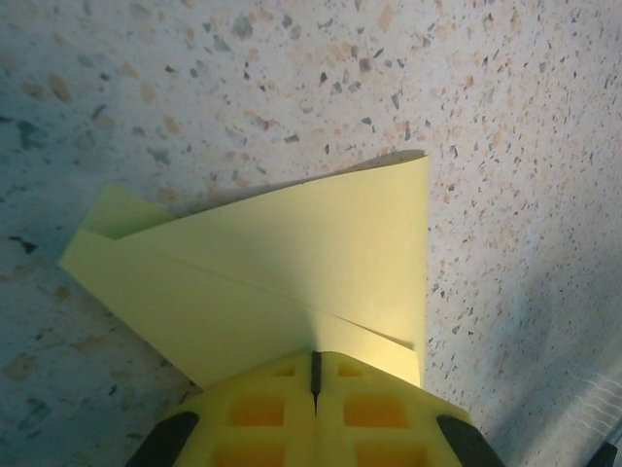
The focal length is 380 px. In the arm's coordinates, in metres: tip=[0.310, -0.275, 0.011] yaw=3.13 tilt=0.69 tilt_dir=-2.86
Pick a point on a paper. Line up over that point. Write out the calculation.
Paper: at (314, 265)
Spot straight below the gripper: (311, 368)
Gap right in the picture: about 0.001 m
Gap up in the picture: about 0.028 m
Picture right, in the arm's axes = (cos(yaw), sin(yaw)) = (cos(3.13), sin(3.13)) = (-1.000, 0.012)
Picture up, in the arm's axes = (-sin(yaw), cos(yaw)) = (-0.012, -1.000)
Move = gap right * picture right + gap up * picture up = 0.001 * (-1.000, 0.012) + 0.028 * (-0.012, -1.000) = (-0.001, -0.028) m
New position = tip + move = (0.310, -0.275) + (-0.001, -0.028) = (0.309, -0.303) m
Length of the move = sqrt((-0.001)^2 + (-0.028)^2) = 0.028 m
Lined up before moving (within 0.02 m)? 0.028 >= 0.02, so no
